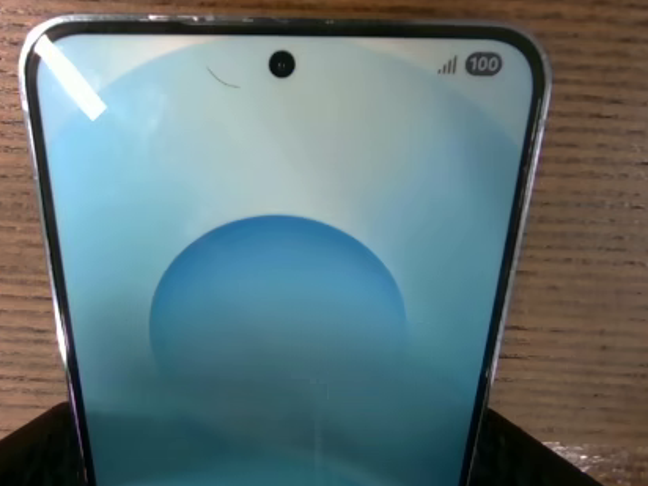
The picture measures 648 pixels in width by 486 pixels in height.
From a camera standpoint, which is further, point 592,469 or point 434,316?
point 592,469

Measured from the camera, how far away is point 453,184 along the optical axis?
7.6 cm

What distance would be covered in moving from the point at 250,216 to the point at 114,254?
0.022 meters

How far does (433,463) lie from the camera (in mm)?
92

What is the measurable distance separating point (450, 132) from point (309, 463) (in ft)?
0.200

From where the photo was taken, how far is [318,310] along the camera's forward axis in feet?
0.265

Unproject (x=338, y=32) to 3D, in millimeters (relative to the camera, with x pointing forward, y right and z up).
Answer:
(69, 2, 28)

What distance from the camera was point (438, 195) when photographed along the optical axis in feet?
0.250

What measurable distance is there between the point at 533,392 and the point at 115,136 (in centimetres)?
8.6

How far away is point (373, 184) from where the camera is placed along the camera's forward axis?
2.94 inches

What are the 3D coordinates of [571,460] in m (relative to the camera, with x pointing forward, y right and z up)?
(0.105, 0.049, -0.044)

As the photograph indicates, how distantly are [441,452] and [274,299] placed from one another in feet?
0.138

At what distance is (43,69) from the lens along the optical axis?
67mm

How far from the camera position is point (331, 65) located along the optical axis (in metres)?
0.069

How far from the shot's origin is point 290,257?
78mm

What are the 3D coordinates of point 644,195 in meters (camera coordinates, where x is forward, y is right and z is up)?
(0.088, 0.052, 0.008)

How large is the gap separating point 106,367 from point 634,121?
93mm

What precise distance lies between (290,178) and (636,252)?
6.2cm

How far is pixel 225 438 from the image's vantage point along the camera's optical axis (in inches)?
3.43

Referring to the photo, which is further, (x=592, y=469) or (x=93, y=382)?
(x=592, y=469)
